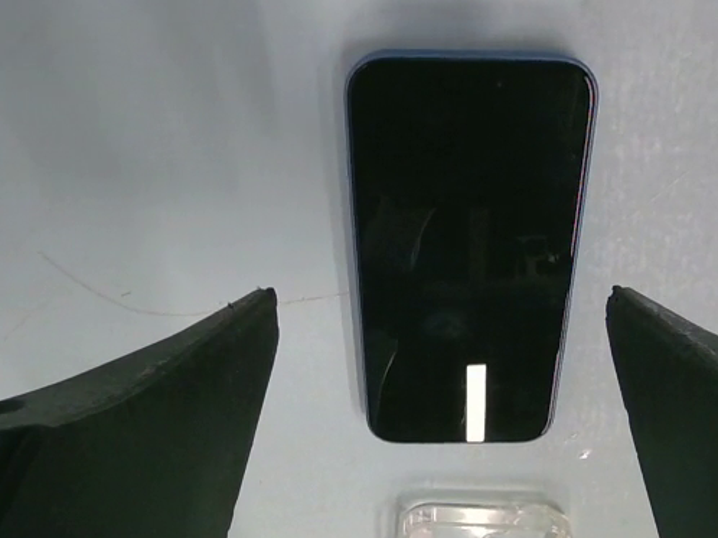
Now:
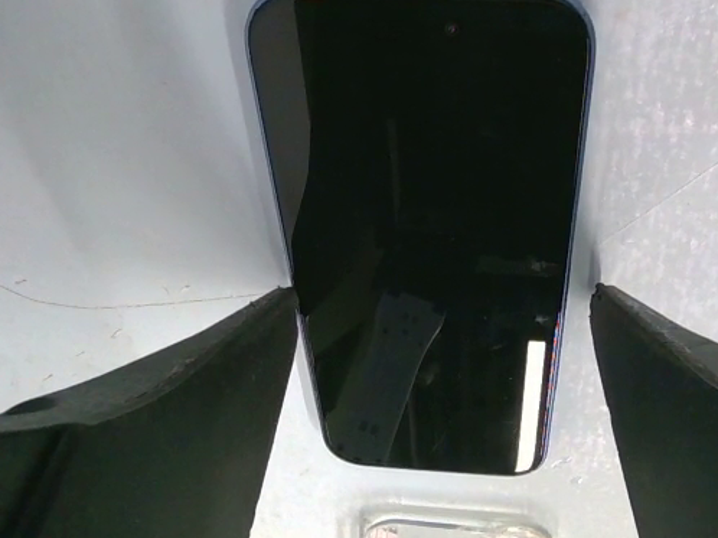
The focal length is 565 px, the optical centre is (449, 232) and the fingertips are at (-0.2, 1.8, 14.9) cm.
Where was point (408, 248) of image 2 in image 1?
[450, 247]
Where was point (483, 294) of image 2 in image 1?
[508, 283]
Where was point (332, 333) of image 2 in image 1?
[382, 323]
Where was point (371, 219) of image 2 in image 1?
[423, 226]
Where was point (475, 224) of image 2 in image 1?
[504, 226]
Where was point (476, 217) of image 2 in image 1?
[506, 221]
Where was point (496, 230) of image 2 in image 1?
[521, 230]
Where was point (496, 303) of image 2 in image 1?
[517, 290]
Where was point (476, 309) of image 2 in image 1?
[501, 295]
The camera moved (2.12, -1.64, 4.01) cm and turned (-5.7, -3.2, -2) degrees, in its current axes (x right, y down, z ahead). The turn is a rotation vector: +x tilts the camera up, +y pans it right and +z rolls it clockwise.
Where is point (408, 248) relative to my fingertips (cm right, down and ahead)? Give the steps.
Same point in image 1: (450, 247)
Lens distortion: small
With the camera's turn undone = (450, 247) rotated by (5.7, 3.2, 2) degrees = (482, 191)
Shift in x = 482 - 408 = 74 px
Pixels from centre = 482 - 449 = 33 px
Depth = (focal length * move right - pixels from centre * move ahead) / shift = (565 * 2.12 - 33 * 4.01) / 74 = (1197.8 - 132.33) / 74 = 1065.47 / 74 = 14.4 cm
Right of the camera = (x - centre x) * depth / focal length = (408 - 449) * 14.4 / 565 = -1.0 cm
Down from the camera = (y - centre y) * depth / focal length = (248 - 232) * 14.4 / 565 = 0.4 cm
From the fingertips = (right, down, depth) - fingertips = (-1.0, 0.4, 14.4) - (-0.2, 1.8, 14.9) = (-0.8, -1.4, -0.5) cm
Between the fingers? maybe
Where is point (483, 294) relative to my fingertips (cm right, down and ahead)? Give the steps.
Same point in image 1: (508, 283)
Lens distortion: small
With the camera's turn undone = (508, 283) rotated by (5.7, 3.2, 2) degrees = (539, 229)
Shift in y = 229 - 294 = -65 px
Pixels from centre = 229 - 232 = -3 px
Depth = (focal length * move down - pixels from centre * move ahead) / shift = (565 * (-1.64) - (-3) * 4.01) / (-65) = (-926.6 - (-12.03)) / (-65) = -914.57 / (-65) = 14.1 cm
Right of the camera = (x - centre x) * depth / focal length = (483 - 449) * 14.1 / 565 = 0.8 cm
Down from the camera = (y - centre y) * depth / focal length = (294 - 232) * 14.1 / 565 = 1.5 cm
From the fingertips = (right, down, depth) - fingertips = (0.8, 1.5, 14.1) - (-0.2, 1.8, 14.9) = (1.0, -0.3, -0.8) cm
Between the fingers? yes
